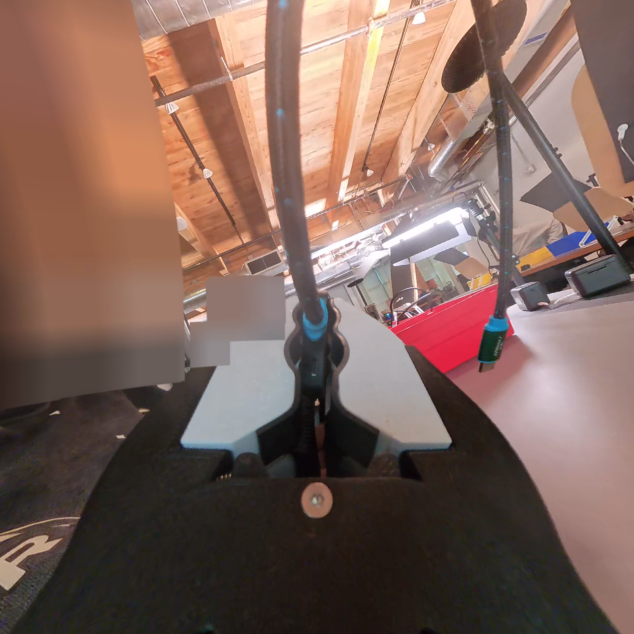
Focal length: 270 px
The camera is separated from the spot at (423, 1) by 2.56 m.
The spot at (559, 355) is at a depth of 0.34 m.
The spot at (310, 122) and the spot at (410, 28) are 1.31 m apart.
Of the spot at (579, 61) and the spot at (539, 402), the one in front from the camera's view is the spot at (539, 402).
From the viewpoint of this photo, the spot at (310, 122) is 3.31 m away.
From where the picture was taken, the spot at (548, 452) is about 0.19 m away.
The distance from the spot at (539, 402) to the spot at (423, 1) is 3.96 m.
